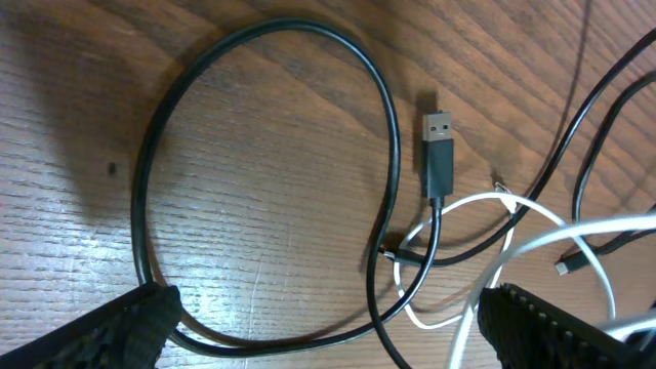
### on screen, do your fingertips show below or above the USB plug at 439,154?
below

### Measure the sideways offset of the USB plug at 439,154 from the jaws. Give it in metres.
right: 0.054 m

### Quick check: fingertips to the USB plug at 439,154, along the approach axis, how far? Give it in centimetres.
8.3 cm

